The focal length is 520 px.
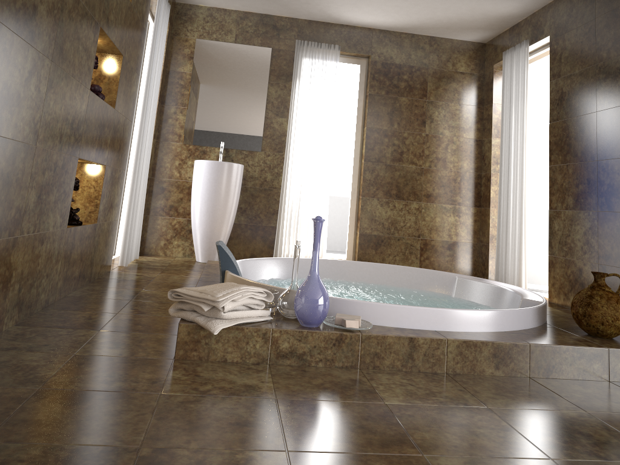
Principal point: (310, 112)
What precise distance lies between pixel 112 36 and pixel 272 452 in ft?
8.18

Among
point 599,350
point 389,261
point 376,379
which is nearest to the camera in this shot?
point 376,379

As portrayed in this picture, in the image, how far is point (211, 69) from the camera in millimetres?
5262

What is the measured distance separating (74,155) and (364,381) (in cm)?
175

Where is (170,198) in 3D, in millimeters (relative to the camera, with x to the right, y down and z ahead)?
(-1336, 825, 5010)

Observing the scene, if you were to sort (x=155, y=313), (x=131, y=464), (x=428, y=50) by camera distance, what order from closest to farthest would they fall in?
(x=131, y=464)
(x=155, y=313)
(x=428, y=50)

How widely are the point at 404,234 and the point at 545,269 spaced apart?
135 cm

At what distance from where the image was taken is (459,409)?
1.60 m

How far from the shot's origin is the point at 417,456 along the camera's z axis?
4.12ft

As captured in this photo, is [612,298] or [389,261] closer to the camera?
[612,298]

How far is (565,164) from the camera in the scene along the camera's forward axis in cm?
410

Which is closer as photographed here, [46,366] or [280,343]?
[46,366]

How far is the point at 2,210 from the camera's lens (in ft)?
6.14

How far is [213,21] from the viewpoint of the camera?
535 centimetres

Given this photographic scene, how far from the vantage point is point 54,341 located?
193 centimetres

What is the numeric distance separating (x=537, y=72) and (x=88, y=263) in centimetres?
448

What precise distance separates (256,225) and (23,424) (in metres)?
3.85

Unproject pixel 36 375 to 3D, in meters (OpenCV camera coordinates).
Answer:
(-0.82, 0.79, 1.57)

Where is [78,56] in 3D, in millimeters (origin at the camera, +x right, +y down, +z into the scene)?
(-1113, -267, 2516)

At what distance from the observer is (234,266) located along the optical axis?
2723mm

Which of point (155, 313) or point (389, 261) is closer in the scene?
point (155, 313)

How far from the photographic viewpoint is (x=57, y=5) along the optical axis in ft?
7.14

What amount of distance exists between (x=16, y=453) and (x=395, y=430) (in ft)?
2.97
